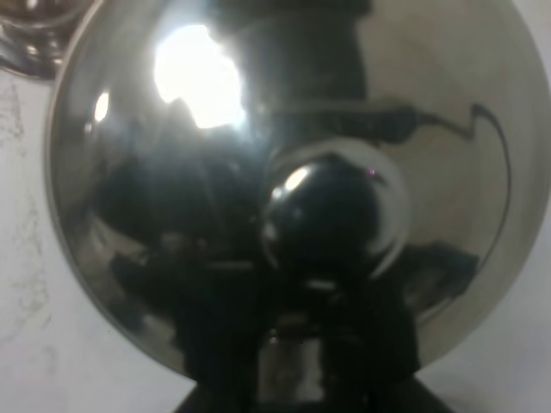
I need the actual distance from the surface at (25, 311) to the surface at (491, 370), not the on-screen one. 0.266 m
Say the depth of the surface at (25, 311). 0.266 m
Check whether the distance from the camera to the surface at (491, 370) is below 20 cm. No
